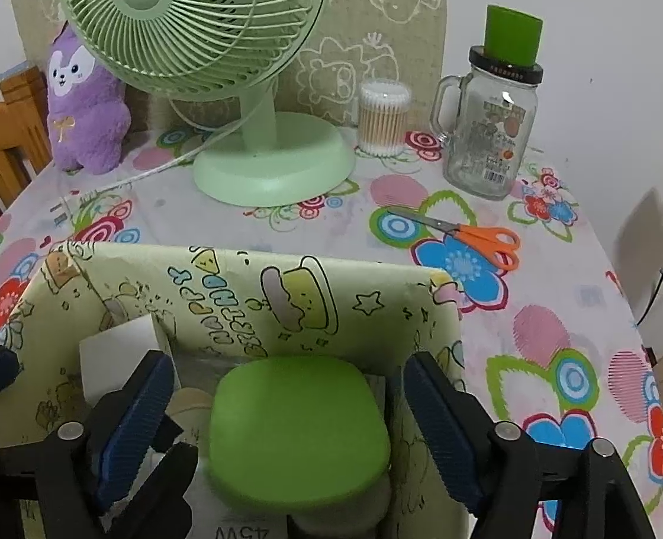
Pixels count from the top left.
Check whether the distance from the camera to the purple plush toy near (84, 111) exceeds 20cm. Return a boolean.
true
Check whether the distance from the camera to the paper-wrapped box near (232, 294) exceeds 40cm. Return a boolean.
false
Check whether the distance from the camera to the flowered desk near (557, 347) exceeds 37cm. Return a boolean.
false
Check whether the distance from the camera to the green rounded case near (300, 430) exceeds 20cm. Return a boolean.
false
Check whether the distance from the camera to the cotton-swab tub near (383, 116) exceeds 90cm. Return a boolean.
false
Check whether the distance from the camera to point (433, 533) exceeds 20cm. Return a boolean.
false
